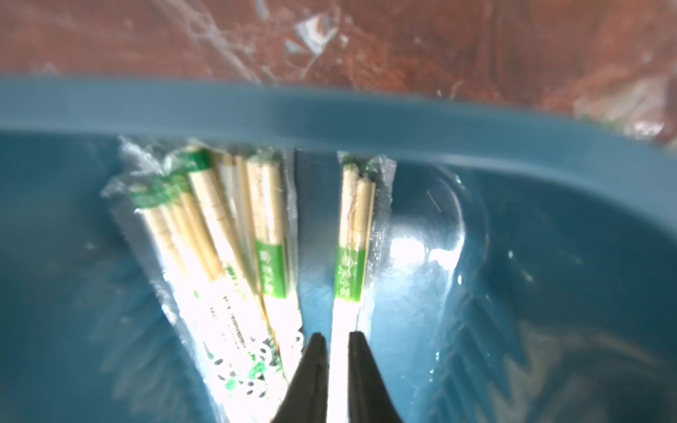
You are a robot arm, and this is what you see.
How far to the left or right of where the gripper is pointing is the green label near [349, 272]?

Right: 0.5 cm.

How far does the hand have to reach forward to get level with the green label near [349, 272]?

1.8 cm.

